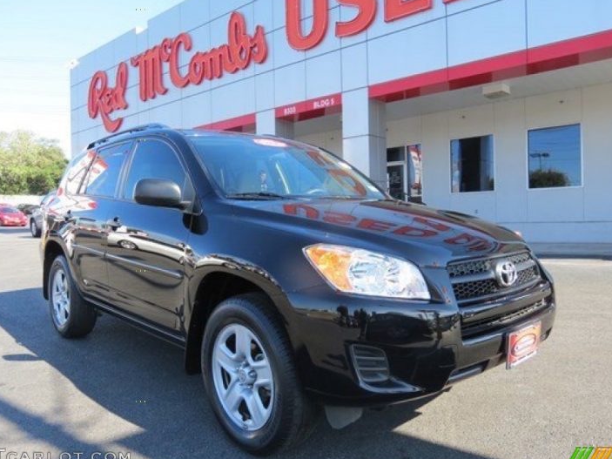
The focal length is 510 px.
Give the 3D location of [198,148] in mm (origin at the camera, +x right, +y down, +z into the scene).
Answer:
(-754, -571, 3608)

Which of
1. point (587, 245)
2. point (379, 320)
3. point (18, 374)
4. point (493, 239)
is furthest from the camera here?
point (587, 245)

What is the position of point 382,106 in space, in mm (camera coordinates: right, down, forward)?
(2247, -3598, 14954)

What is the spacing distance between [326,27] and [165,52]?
8600mm

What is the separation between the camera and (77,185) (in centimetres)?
520

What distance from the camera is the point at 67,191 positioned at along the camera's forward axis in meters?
5.41

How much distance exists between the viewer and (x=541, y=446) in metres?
2.82

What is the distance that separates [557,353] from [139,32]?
22.8 m

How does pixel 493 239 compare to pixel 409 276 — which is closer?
pixel 409 276

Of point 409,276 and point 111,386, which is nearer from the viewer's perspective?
point 409,276

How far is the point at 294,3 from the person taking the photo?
16.1 metres

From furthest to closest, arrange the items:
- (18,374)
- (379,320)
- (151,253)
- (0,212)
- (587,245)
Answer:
(0,212), (587,245), (18,374), (151,253), (379,320)

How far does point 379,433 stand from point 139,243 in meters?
2.07

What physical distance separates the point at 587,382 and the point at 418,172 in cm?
1430

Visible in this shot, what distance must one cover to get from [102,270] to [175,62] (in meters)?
18.0

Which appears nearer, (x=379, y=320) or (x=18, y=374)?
(x=379, y=320)

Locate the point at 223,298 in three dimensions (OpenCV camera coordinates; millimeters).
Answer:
(-501, 417, 3108)

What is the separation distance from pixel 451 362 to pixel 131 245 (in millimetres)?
2453

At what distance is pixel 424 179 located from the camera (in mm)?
17210

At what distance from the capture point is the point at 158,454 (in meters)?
2.85

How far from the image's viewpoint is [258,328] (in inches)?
103

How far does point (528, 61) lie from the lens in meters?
11.5

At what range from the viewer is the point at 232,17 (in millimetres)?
17883
